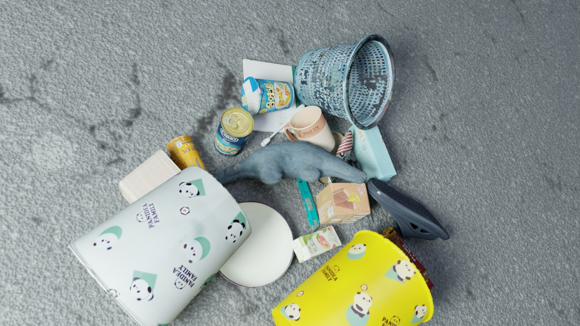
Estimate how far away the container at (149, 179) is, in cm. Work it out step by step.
Edge pixels: (123, 197), (171, 159)
Real size ≈ 12.9 cm
Size in the image = √((171 − 123)² + (197 − 159)²) = 61 px
Focal length ≈ 420 px
Distance from the camera = focal length × real size / size in the image = 420 × 12.9 / 61 = 88.8 cm
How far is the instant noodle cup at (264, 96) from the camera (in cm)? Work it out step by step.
Edge pixels: (240, 96), (295, 96)
Real size ≈ 13.8 cm
Size in the image = 295 − 240 = 55 px
Distance from the camera = focal length × real size / size in the image = 420 × 13.8 / 55 = 105.4 cm
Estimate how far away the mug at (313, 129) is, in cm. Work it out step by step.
Edge pixels: (285, 132), (331, 133)
Real size ≈ 11.6 cm
Size in the image = √((331 − 285)² + (133 − 132)²) = 46 px
Distance from the camera = focal length × real size / size in the image = 420 × 11.6 / 46 = 105.9 cm
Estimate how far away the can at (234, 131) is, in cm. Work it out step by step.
Edge pixels: (241, 108), (226, 155)
Real size ≈ 11.5 cm
Size in the image = √((241 − 226)² + (155 − 108)²) = 49 px
Distance from the camera = focal length × real size / size in the image = 420 × 11.5 / 49 = 98.6 cm
